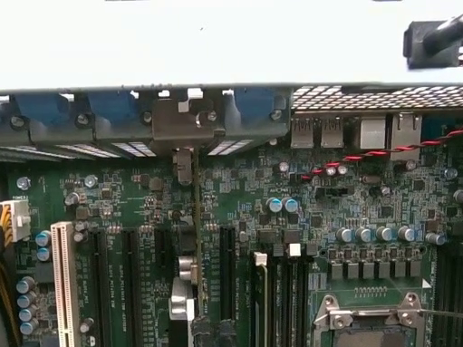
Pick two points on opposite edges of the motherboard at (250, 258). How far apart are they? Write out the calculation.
Actual span ≈ 27.6 cm
Edges: (17, 252), (437, 264)
Span in the image = sqrt((437 - 17)^2 + (264 - 252)^2) = 420 px
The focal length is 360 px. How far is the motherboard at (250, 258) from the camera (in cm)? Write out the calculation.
Depth = focal length * actual span / span in the image = 360 * 27.6 / 420 = 23.7 cm
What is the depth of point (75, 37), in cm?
7.0
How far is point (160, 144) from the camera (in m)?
0.129
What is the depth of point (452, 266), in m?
0.232
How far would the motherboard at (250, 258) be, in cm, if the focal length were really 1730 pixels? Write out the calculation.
Depth = focal length * actual span / span in the image = 1730 * 27.6 / 420 = 113.7 cm
